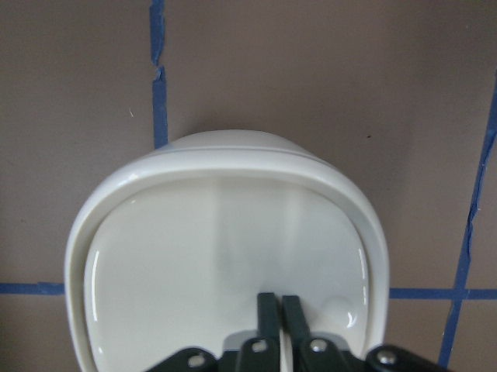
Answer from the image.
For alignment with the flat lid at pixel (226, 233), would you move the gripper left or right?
Left.
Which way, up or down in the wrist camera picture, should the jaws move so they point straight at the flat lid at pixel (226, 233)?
Up.
